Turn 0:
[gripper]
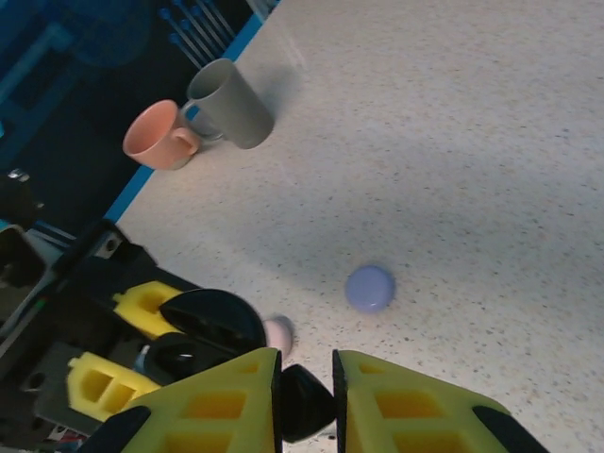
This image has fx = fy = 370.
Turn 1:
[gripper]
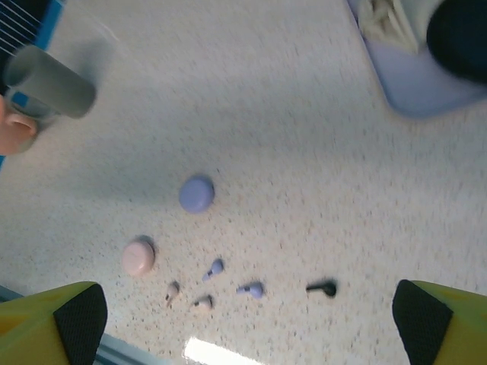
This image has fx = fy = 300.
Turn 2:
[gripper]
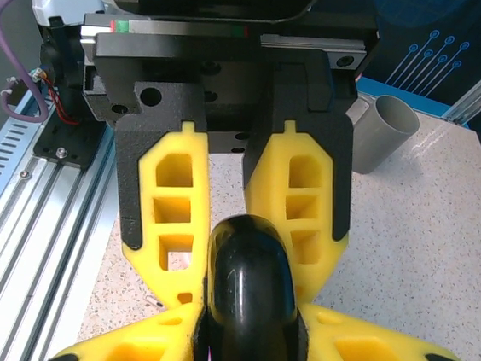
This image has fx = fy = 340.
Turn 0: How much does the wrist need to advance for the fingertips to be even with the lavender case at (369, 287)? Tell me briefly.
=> Something like 0.234 m.
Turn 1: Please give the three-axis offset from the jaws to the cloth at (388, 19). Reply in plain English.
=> 0.166 m to the right, 0.094 m up and 0.331 m forward in the gripper frame.
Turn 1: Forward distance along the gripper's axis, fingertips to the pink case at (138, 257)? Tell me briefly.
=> 0.253 m in the pointing direction.
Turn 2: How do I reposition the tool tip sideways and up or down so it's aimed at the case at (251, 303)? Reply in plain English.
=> Needs 0.000 m to the right and 0.017 m up to point at the case at (251, 303).
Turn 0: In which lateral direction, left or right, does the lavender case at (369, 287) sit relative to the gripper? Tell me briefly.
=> right
